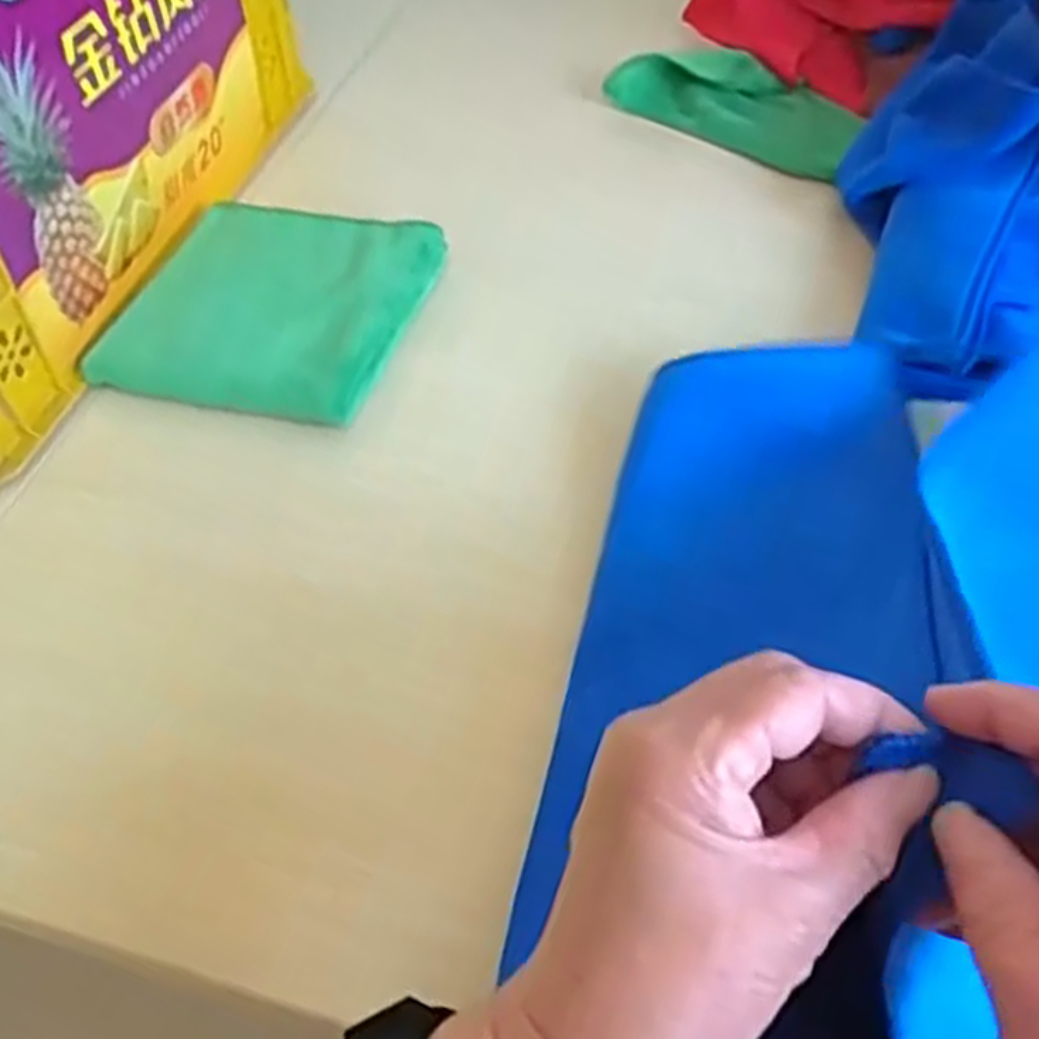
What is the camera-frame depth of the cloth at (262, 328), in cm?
65.0
